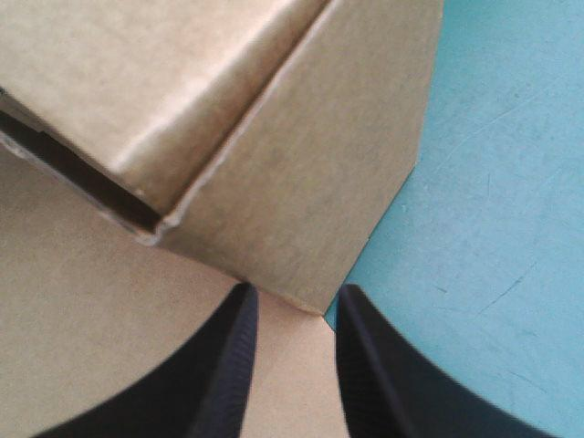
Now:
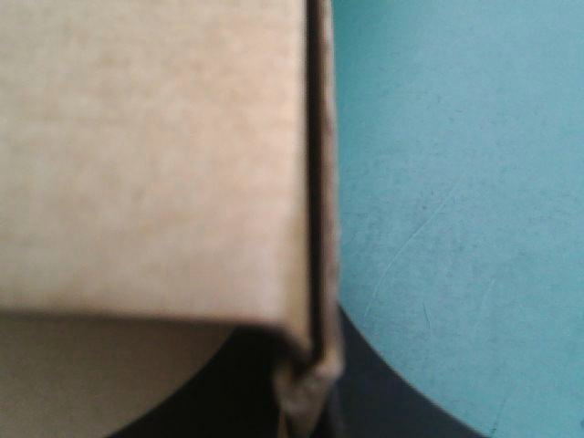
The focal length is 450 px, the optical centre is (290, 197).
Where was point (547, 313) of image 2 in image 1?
out of view
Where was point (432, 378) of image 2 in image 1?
[477, 232]
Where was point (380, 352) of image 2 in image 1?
[439, 203]
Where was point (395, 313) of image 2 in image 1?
[461, 176]
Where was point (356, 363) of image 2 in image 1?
on the gripper
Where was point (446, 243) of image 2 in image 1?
[527, 130]
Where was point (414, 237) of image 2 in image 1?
[499, 119]
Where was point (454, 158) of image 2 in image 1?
[560, 58]
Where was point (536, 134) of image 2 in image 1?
out of view
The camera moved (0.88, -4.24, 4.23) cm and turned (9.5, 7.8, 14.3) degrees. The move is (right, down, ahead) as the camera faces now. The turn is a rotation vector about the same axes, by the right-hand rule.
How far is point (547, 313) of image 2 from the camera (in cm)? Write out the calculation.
Same point in image 1: out of view, so can't triangulate
Estimated depth ≈ 20.2 cm
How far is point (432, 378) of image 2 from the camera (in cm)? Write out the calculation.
Same point in image 1: (477, 232)
Lens distortion: small
Without the rotation = (477, 232) rotated by (-9.5, -7.8, -14.3) degrees = (424, 266)
Parallax in y = 266 - 378 = -112 px
Pixels from centre = 266 - 197 = 69 px
Depth = (focal length * move down - pixels from centre * move ahead) / parallax = (450 * (-4.24) - 69 * 4.23) / (-112) = (-1908 - 291.87) / (-112) = -2199.87 / (-112) = 19.6 cm
